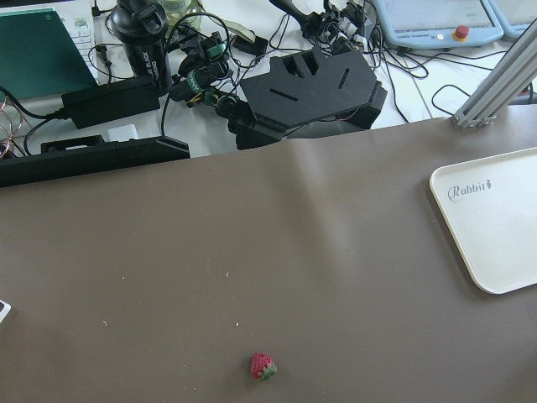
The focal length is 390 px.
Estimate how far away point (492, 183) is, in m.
0.68
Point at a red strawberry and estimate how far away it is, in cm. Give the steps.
Position in the image: (263, 368)
Edges: (250, 366), (275, 366)
Size in pixels = 275 - 250 = 25 px
Physical size ~ 3.3 cm
Depth = focal length * physical size / size in pixels = 390 * 3.3 / 25 = 51.5 cm
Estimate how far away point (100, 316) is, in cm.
53.2
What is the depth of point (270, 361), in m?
0.51
